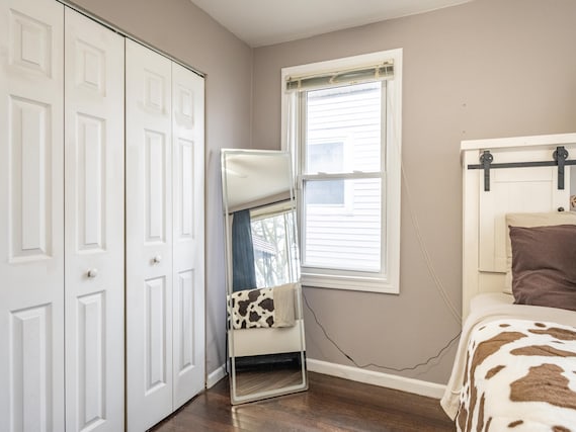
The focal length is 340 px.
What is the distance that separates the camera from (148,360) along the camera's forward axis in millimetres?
1899

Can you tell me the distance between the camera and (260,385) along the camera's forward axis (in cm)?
232

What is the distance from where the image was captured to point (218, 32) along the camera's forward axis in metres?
2.43

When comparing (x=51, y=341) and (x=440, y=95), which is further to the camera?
(x=440, y=95)

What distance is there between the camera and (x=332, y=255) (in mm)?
2619

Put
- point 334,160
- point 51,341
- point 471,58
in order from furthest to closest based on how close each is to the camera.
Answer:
point 334,160 > point 471,58 > point 51,341

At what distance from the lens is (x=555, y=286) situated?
4.76 ft

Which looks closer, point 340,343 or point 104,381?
point 104,381

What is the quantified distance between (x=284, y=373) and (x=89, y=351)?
1.37 m

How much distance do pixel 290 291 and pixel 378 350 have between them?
2.46 ft

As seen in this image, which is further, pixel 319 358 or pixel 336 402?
pixel 319 358

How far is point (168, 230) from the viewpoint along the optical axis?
203cm

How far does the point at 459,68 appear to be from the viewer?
7.20 feet

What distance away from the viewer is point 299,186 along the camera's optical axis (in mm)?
2685

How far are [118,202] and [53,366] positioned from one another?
0.76 metres

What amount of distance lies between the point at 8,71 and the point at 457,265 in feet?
8.13

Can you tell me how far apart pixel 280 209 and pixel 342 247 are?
0.55 metres

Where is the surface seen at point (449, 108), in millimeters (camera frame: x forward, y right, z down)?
(2223, 1054, -697)

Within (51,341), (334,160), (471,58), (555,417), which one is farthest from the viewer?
(334,160)

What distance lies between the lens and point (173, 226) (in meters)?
2.07

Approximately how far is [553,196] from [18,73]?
2.50 m

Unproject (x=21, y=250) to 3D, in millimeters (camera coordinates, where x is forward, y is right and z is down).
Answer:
(1329, -1028, 133)

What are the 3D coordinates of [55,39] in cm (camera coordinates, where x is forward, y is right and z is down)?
(144, -97, -74)
